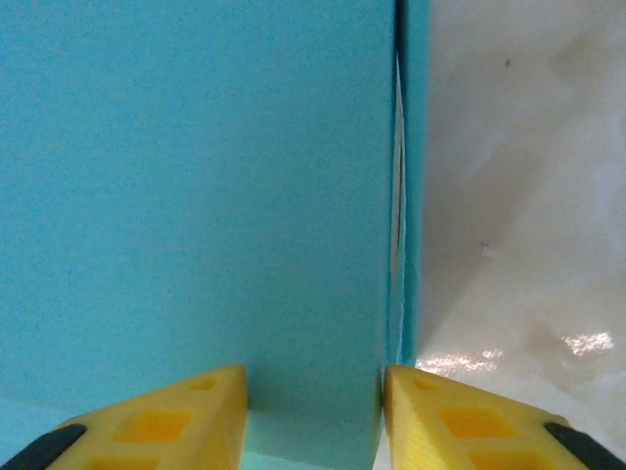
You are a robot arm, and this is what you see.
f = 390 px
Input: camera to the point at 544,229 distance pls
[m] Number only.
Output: 0.114
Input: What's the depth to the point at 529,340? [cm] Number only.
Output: 12.1
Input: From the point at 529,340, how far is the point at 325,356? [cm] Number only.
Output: 7.2
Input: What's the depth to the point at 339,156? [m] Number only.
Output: 0.090
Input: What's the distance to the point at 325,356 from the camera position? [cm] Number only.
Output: 9.2
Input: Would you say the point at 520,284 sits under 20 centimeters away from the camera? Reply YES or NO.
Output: YES
